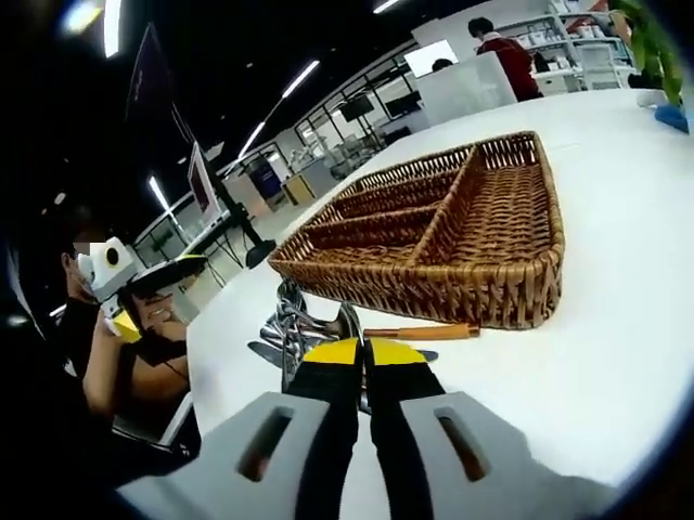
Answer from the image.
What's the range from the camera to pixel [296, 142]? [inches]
223.6 inches
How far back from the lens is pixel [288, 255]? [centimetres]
35.5 centimetres
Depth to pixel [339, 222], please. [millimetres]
297 millimetres
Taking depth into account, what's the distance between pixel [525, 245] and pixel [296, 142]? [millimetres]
6438 millimetres
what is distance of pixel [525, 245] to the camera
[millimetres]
150 millimetres
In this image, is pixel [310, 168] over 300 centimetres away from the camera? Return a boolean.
true
